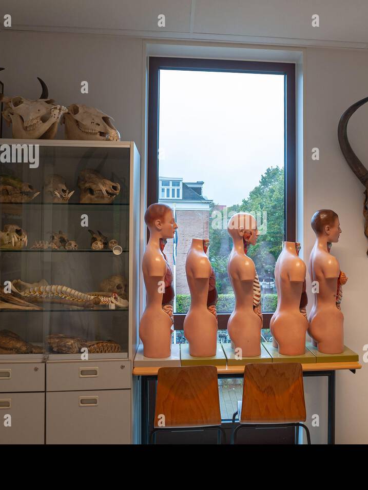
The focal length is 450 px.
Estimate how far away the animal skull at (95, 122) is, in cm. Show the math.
Opposite edges: (64, 131), (119, 133)
Physical size: about 32.9 cm
Size in pixels = sqrt((119 - 64)^2 + (133 - 131)^2) = 55 px
Distance from the camera = focal length * physical size / size in pixels = 450 * 32.9 / 55 = 269.2 cm
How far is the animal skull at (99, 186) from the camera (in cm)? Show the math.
Opposite edges: (77, 186), (120, 186)
Physical size: about 26.0 cm
Size in pixels = 120 - 77 = 43 px
Distance from the camera = focal length * physical size / size in pixels = 450 * 26.0 / 43 = 272.1 cm
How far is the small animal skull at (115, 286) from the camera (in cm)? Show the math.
Opposite edges: (100, 286), (127, 286)
Physical size: about 16.1 cm
Size in pixels = 127 - 100 = 27 px
Distance from the camera = focal length * physical size / size in pixels = 450 * 16.1 / 27 = 268.3 cm
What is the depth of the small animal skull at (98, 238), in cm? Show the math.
Opposite edges: (97, 230), (97, 250)
Physical size: about 11.8 cm
Size in pixels = 250 - 230 = 20 px
Distance from the camera = focal length * physical size / size in pixels = 450 * 11.8 / 20 = 265.5 cm
